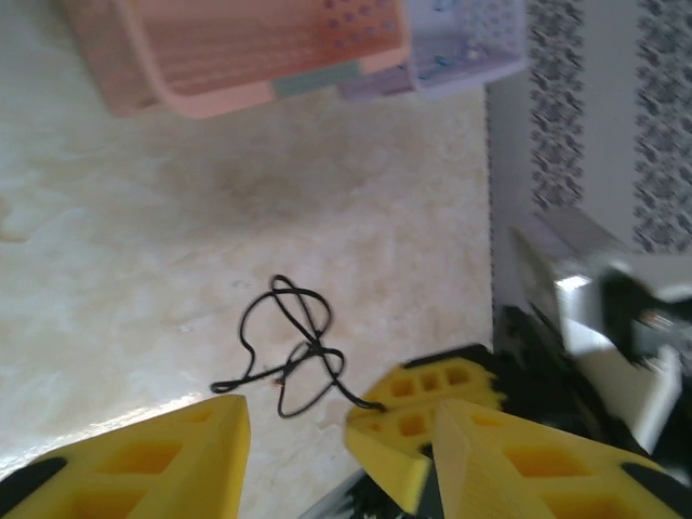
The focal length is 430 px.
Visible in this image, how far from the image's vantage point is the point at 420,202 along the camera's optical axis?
1.605 feet

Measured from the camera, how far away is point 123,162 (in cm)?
25.3

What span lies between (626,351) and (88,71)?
287 millimetres

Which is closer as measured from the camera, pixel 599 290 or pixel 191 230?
pixel 599 290

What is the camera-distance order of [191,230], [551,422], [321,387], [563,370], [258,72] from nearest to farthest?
[551,422], [563,370], [191,230], [258,72], [321,387]

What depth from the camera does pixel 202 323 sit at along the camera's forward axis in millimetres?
296

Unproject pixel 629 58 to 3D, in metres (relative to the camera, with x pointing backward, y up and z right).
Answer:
(-0.547, 0.266, 0.379)

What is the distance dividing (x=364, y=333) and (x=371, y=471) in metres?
0.257

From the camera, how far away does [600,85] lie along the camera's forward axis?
22.60 inches

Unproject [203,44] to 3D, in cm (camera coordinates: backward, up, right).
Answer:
(-28.3, 14.6, -9.0)

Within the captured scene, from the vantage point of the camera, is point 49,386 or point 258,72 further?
point 258,72

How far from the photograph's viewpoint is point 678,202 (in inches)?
21.19

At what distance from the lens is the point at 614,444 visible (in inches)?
5.82

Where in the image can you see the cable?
(287, 346)

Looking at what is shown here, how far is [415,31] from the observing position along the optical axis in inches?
18.25

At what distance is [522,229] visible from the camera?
154 mm

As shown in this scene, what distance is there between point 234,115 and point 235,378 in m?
0.193

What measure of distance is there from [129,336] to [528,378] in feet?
0.732
